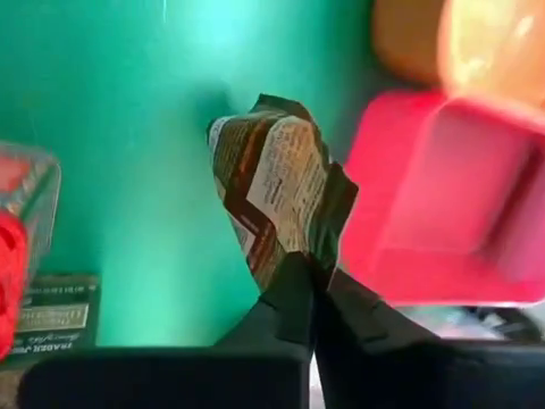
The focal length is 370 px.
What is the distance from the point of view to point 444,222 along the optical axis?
1.005ft

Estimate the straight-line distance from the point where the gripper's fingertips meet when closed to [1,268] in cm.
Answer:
10.7

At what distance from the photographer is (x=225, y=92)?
0.701 ft

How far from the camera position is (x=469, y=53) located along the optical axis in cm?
24.7

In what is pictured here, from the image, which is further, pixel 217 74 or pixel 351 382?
pixel 217 74

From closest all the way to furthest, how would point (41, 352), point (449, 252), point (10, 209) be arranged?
point (10, 209), point (41, 352), point (449, 252)

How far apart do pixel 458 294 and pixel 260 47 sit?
0.214m

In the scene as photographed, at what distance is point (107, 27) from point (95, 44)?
0.010 meters

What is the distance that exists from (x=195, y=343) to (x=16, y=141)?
188 mm

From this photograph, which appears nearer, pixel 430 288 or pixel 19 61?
pixel 19 61

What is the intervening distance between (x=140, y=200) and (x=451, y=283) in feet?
0.753

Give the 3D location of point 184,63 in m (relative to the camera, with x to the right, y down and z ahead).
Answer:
(-0.048, -0.077, 0.200)

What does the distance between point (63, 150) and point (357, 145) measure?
0.181 metres

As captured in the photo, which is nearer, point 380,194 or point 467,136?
point 380,194

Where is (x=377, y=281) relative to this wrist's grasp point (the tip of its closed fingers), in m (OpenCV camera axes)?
(0.059, 0.032, 0.136)

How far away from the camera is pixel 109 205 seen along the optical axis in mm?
220

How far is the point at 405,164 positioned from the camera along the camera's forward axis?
0.652 feet

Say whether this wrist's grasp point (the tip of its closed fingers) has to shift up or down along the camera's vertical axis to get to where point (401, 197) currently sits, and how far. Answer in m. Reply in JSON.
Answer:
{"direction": "up", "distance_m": 0.023}

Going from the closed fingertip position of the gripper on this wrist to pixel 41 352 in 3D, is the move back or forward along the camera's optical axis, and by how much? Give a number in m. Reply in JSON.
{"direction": "forward", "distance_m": 0.056}

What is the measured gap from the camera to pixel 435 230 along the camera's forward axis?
0.307 meters

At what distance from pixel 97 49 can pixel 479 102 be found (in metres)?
0.197

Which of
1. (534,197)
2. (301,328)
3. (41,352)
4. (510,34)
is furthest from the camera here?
(534,197)

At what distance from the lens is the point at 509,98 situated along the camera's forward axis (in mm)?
276

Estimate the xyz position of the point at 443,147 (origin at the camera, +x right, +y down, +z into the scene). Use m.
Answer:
(0.128, -0.043, 0.275)

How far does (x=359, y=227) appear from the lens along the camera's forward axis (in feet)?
0.809

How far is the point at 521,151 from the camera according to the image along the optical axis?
0.292 m

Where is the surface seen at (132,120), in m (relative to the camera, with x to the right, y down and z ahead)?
(-0.078, -0.047, 0.205)
